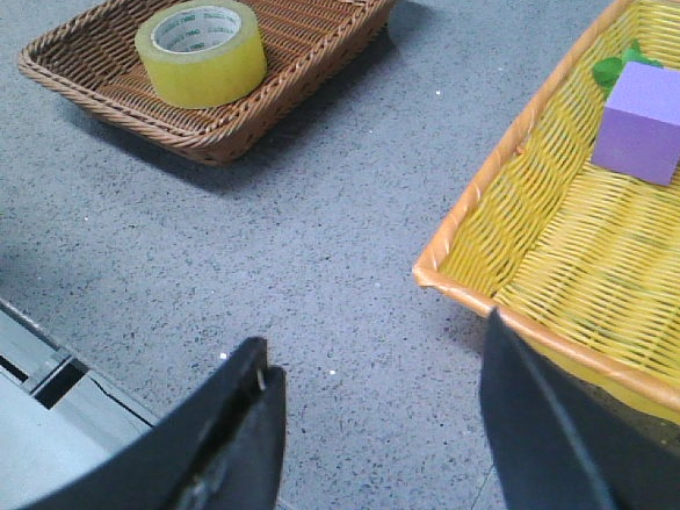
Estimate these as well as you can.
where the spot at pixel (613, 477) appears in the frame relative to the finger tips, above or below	below
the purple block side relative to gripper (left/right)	right
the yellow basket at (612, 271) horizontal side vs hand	right
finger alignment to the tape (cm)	left: 15.9; up: 1.7
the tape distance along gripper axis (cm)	40.7
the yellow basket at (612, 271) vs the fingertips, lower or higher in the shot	higher
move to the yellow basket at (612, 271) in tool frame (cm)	right: 15.9; down: 9.8; forward: 25.2
